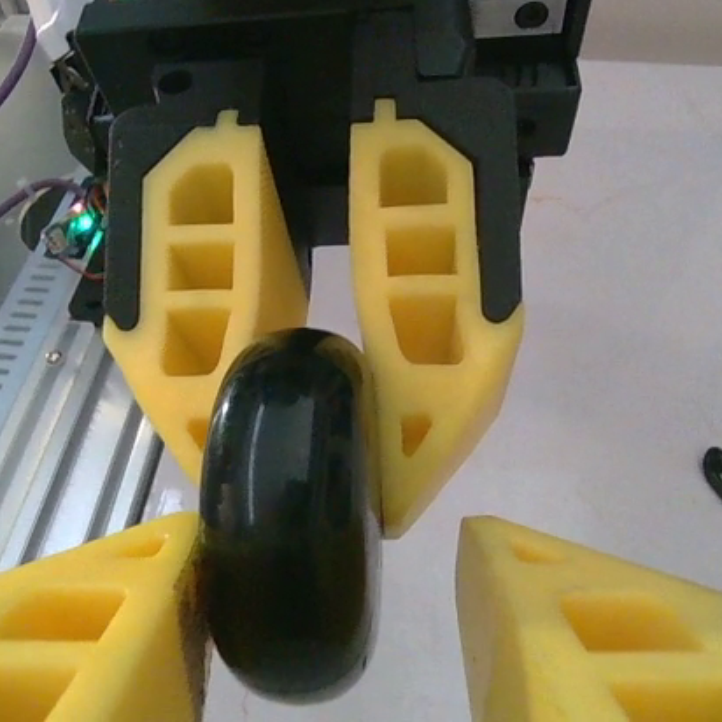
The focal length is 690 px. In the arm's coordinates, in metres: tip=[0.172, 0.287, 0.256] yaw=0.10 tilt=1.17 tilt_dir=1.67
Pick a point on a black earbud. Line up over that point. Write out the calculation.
Black earbud: pixel (721, 463)
Where the gripper would land: (339, 548)
Offset right in the image ≈ 0.198 m
Offset up in the image ≈ 0.131 m
Image right, in the arm's axes = (cos(yaw), sin(yaw)) = (cos(0.10), sin(0.10)) = (0.995, 0.100)
Image up, in the arm's axes = (-sin(yaw), cos(yaw)) = (-0.100, 0.995)
Move = offset right * image right + offset up * image up = 0.198 * (0.995, 0.100) + 0.131 * (-0.100, 0.995) = (0.184, 0.150) m
Target = tip + move = (0.172, 0.287) + (0.184, 0.150) = (0.356, 0.437) m
Length of the move = sqrt(0.184^2 + 0.150^2) = 0.237 m
Lined up already (within 0.02 m)? 0.237 >= 0.02, so no
